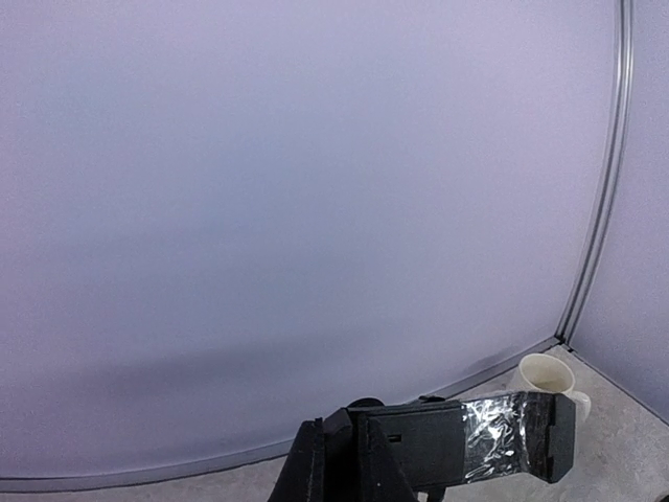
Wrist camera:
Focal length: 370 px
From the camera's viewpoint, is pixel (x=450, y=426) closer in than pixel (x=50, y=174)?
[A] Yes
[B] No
A
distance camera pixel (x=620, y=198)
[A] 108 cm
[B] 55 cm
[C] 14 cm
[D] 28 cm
B
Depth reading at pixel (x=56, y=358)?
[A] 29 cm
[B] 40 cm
A
